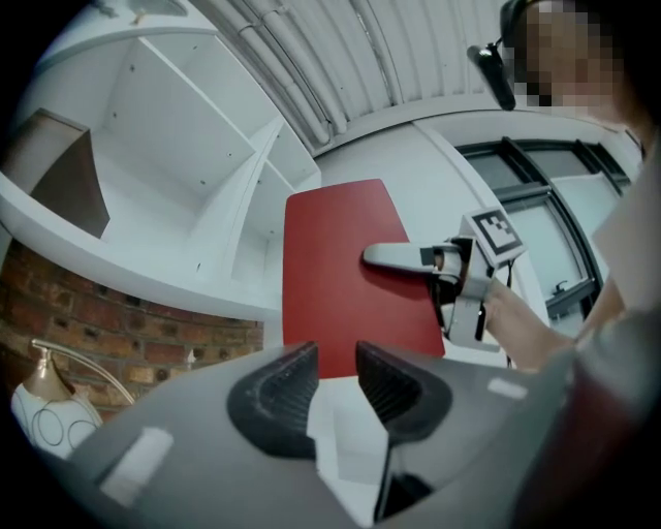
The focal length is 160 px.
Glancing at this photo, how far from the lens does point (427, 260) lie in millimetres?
141

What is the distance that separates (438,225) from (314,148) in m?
1.116

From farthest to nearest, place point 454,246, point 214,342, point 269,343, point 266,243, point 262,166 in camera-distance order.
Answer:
point 266,243
point 269,343
point 214,342
point 262,166
point 454,246

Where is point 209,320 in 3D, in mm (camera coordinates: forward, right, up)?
(373, -372, -170)

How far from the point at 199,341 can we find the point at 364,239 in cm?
50.3

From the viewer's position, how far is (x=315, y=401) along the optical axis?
329mm

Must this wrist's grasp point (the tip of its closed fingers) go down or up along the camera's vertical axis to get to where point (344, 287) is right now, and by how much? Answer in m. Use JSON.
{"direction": "up", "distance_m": 0.026}

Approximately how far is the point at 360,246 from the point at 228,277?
0.186m

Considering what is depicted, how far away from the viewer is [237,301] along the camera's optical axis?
196 mm

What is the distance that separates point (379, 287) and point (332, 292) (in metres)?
0.053

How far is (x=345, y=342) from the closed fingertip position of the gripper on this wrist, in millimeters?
48

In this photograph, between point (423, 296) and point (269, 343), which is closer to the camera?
point (423, 296)

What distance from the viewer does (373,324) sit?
0.152m

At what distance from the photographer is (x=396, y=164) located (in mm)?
931

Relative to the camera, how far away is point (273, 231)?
564mm

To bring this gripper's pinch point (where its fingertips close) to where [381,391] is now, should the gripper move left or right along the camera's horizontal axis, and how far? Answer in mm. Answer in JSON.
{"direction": "right", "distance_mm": 21}

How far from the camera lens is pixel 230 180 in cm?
28.8

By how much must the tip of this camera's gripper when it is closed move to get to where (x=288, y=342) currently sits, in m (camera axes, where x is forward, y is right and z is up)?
(0.045, -0.058, -0.033)

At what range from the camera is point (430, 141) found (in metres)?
0.883

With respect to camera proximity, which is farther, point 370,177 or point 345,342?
point 370,177

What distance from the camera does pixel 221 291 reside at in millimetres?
178

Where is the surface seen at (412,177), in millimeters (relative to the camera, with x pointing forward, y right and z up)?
(838, 490, 543)

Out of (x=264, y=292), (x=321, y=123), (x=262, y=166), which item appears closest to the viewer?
(x=264, y=292)

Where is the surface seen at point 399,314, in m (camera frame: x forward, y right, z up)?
(0.151, 0.068, -0.053)

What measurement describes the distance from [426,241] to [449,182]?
436 mm

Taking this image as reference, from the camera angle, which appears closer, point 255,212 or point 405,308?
point 405,308

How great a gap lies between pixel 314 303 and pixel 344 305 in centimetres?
3.4
